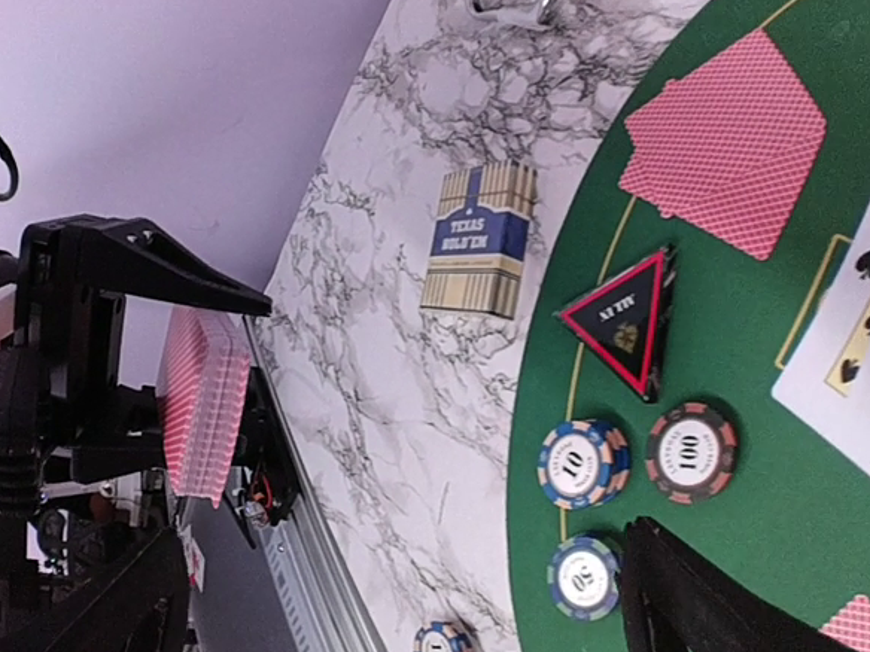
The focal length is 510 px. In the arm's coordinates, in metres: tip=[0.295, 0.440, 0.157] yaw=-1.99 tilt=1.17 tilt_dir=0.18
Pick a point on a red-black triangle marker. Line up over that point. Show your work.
Red-black triangle marker: at (623, 319)
Spot straight below the gripper: (690, 512)
Gap right in the image ≈ -0.014 m
Gap up in the image ≈ 0.086 m
Image right, in the arm's axes = (cos(yaw), sin(yaw)) = (cos(-1.99), sin(-1.99)) = (-0.407, -0.913)
Image up, in the arm's axes = (-sin(yaw), cos(yaw)) = (0.913, -0.407)
Move = gap right * image right + gap up * image up = -0.014 * (-0.407, -0.913) + 0.086 * (0.913, -0.407) = (0.084, -0.022) m
Goal = tip + move = (0.295, 0.440) + (0.084, -0.022) = (0.379, 0.418) m
Distance to move = sqrt(0.084^2 + (-0.022)^2) = 0.087 m
Lined up already (within 0.02 m)? 0.087 >= 0.02, so no
